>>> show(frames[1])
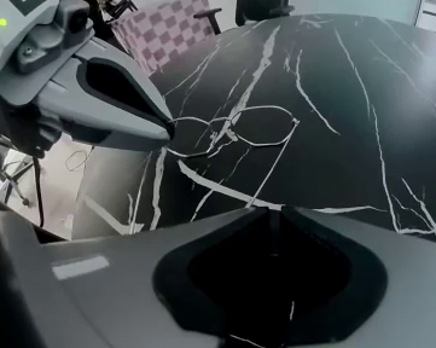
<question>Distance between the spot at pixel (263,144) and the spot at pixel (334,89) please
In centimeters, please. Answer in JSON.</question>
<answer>{"result_cm": 12.1}</answer>
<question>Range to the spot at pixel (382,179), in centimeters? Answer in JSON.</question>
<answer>{"result_cm": 11.3}</answer>
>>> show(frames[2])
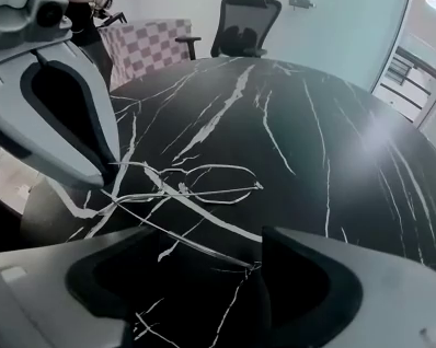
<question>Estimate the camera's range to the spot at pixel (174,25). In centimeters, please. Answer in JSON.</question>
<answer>{"result_cm": 91.3}</answer>
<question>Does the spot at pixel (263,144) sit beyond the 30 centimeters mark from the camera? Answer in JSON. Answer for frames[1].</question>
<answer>{"result": false}</answer>
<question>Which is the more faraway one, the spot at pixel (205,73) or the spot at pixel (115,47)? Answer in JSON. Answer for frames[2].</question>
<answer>{"result": "spot at pixel (115,47)"}</answer>
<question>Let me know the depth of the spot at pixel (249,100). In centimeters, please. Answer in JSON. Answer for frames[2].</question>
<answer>{"result_cm": 26.4}</answer>
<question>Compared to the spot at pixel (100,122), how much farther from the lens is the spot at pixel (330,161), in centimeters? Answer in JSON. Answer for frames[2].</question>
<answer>{"result_cm": 9.1}</answer>
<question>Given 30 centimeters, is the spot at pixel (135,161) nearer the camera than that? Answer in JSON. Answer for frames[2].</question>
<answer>{"result": true}</answer>
